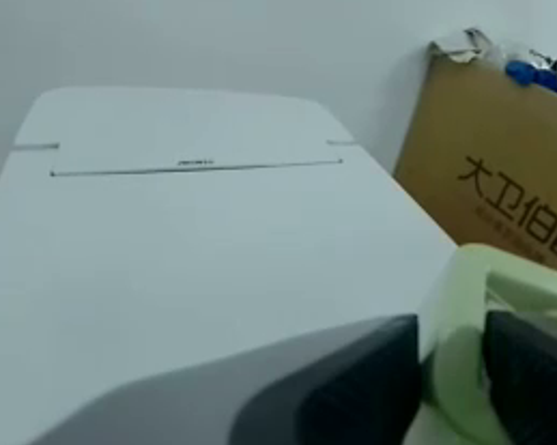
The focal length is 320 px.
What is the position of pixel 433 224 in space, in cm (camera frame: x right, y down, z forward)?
(16.2, 0.7, 32.8)

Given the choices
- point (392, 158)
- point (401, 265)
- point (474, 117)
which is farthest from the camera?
point (392, 158)

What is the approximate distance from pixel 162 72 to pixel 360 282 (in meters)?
0.472

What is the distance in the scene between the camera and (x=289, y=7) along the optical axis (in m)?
0.517

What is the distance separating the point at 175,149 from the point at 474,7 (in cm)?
74.5

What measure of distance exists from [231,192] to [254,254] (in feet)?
0.259

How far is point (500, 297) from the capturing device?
0.114 m

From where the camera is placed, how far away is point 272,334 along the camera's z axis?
22.9 centimetres

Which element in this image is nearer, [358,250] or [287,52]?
[358,250]

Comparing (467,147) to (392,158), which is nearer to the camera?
(467,147)

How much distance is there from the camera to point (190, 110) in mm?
434

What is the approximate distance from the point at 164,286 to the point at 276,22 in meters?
0.479

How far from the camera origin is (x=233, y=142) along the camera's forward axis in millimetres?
396

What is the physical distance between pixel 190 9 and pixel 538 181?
67.3cm

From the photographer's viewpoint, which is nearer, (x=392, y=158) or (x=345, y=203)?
(x=345, y=203)

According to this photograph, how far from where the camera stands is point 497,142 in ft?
1.719

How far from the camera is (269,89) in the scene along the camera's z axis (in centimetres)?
61.2

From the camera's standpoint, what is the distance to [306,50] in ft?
1.896

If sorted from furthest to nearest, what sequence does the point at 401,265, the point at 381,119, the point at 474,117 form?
the point at 381,119 → the point at 474,117 → the point at 401,265

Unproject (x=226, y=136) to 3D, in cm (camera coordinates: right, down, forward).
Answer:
(-6.4, -9.8, 40.3)

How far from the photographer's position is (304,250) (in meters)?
0.288

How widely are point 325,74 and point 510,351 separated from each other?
2.097 feet

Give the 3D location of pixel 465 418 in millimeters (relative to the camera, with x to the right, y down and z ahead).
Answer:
(52, 67, 89)
